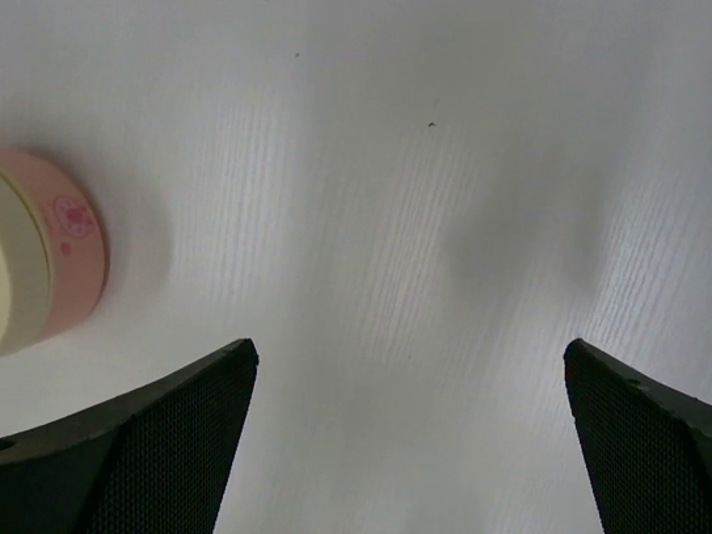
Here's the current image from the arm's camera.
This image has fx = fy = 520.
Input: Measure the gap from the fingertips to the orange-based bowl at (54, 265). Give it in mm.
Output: About 219 mm
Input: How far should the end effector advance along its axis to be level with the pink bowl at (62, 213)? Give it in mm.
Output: About 122 mm
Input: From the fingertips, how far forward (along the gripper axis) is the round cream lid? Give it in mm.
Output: About 83 mm
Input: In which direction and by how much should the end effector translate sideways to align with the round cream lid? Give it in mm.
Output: Left by 190 mm
